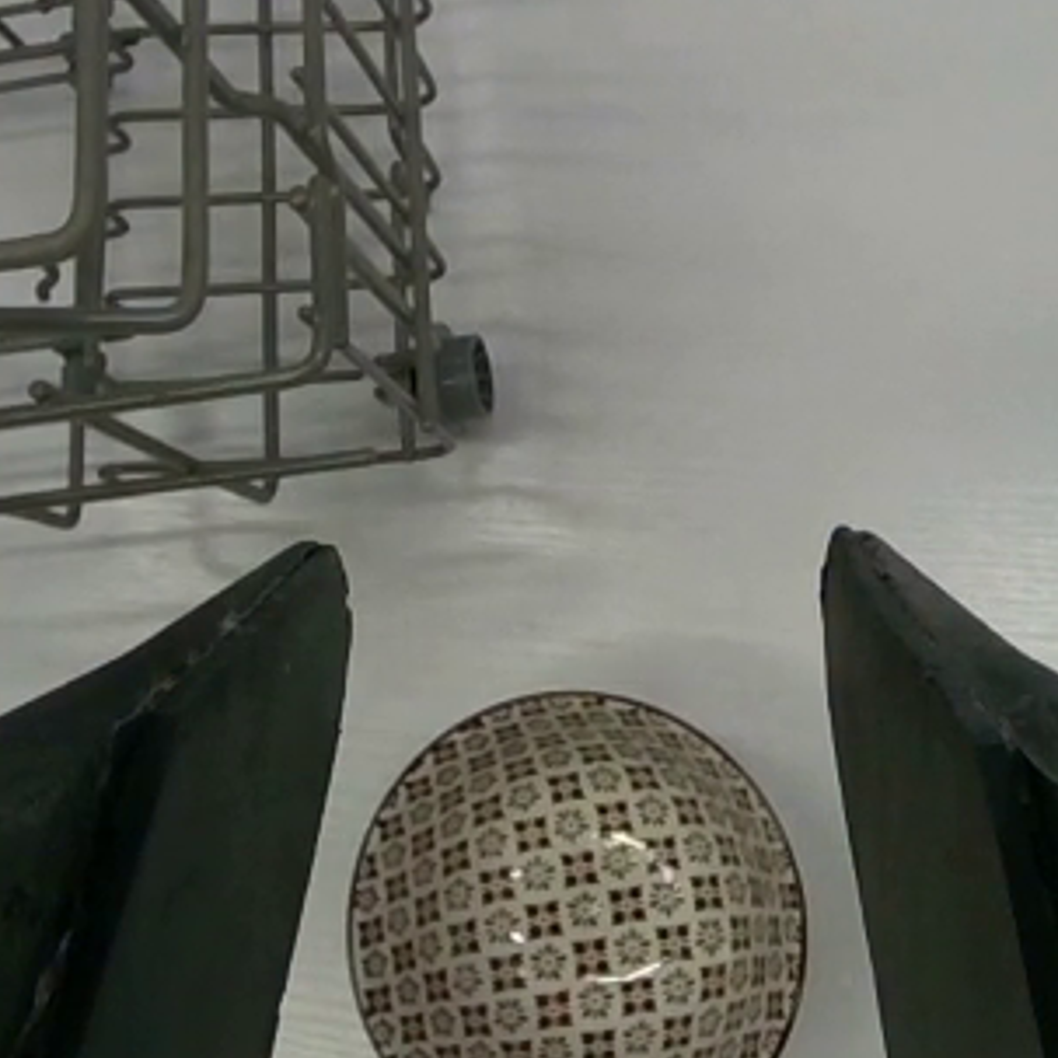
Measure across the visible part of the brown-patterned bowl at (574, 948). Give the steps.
True size: about 11.5 cm
Opposite edges: (350, 935), (804, 935)
Size in the image = 804 - 350 = 454 px
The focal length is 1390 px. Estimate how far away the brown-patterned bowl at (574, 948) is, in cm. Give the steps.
Distance = focal length * true size / size in the image = 1390 * 11.5 / 454 = 35.2 cm
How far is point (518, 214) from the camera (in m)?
0.46
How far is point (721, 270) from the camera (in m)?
0.45
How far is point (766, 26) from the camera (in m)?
0.46
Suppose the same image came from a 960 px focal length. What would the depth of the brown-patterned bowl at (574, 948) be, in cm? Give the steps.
Distance = focal length * true size / size in the image = 960 * 11.5 / 454 = 24.3 cm
